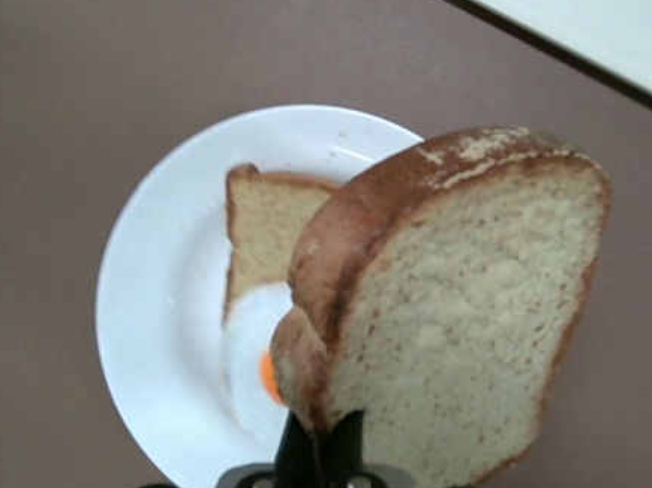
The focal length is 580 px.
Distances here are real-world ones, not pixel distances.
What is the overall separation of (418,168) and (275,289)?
0.611 ft

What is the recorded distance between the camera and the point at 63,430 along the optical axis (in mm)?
348

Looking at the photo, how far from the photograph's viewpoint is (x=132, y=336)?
1.003ft

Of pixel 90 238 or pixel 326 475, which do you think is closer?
pixel 326 475

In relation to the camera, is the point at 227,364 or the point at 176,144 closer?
the point at 227,364

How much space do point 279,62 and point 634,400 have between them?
10.77 inches

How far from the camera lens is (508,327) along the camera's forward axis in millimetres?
169

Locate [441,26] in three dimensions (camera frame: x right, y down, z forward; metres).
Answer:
(0.064, -0.120, 0.313)

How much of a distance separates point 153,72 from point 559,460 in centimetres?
31.7

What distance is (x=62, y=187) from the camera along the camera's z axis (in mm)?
345

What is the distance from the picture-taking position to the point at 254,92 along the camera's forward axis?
0.327 m

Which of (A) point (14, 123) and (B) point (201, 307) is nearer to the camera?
(B) point (201, 307)

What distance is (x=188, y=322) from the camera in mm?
309

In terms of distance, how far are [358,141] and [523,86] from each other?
0.101 metres

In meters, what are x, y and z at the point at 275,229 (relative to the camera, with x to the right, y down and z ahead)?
(-0.026, -0.008, 0.303)

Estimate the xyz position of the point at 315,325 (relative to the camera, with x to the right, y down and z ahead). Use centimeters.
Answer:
(-0.2, 1.9, 13.4)

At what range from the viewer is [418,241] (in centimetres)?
13.1

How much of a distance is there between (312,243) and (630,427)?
0.880 feet

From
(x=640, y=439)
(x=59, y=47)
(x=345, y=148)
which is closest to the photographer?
(x=345, y=148)

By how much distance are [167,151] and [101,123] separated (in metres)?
0.043

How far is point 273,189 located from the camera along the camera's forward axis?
0.299 metres

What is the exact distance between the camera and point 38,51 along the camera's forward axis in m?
0.343

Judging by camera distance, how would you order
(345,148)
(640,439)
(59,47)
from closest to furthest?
(345,148) < (640,439) < (59,47)
